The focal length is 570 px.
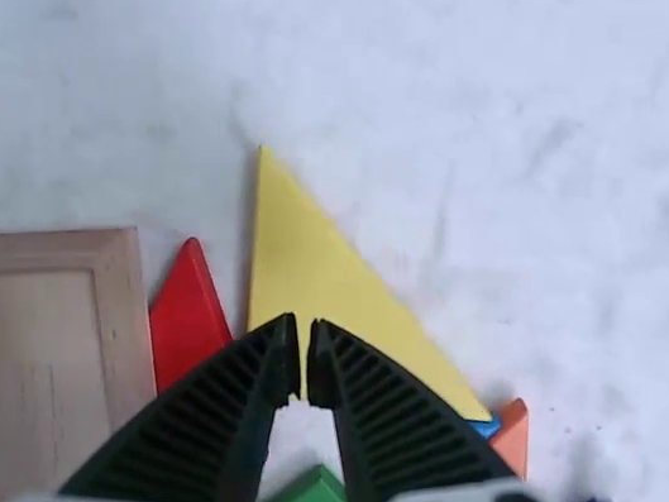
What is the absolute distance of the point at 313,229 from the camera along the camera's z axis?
0.502 ft

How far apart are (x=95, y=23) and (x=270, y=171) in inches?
2.53

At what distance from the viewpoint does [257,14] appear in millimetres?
156

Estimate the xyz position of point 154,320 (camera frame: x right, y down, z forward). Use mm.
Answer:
(-50, 19, 159)

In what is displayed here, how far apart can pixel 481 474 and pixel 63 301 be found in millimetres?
133

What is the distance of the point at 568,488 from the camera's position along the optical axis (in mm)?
165

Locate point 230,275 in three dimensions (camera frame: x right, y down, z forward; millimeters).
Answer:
(-30, 7, 165)

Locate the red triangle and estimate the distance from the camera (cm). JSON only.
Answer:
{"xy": [185, 316], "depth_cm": 15.8}

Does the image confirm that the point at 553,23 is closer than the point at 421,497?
No

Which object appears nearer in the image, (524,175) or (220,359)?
(220,359)

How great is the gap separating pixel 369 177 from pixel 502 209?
0.038 metres

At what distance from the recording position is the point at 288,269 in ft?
0.507

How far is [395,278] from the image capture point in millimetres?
162

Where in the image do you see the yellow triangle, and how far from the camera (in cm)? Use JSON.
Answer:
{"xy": [310, 266], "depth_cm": 15.4}

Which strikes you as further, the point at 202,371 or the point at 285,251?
the point at 285,251

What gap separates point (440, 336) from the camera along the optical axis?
0.534ft

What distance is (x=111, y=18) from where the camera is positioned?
0.520ft

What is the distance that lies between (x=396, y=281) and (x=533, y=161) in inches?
1.95

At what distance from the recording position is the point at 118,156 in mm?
163
